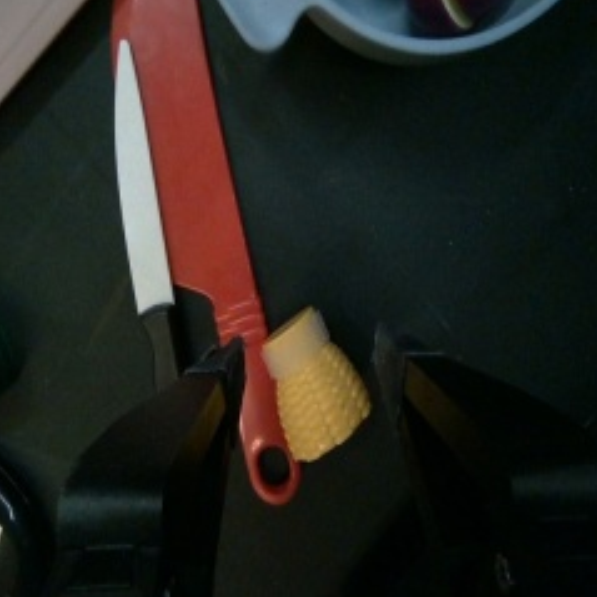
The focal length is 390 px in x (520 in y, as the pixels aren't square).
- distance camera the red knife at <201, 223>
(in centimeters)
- ~15.4 centimetres.
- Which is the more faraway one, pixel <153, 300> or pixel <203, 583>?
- Pixel <153, 300>.
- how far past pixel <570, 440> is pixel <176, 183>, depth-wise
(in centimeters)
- ~7.6 centimetres.
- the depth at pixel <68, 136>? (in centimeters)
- ~15.1 centimetres.
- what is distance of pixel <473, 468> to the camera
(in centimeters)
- ~8.4 centimetres.
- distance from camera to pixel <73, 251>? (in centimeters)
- ~15.7 centimetres.
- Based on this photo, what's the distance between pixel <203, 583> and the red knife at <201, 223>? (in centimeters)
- ~9.5 centimetres.
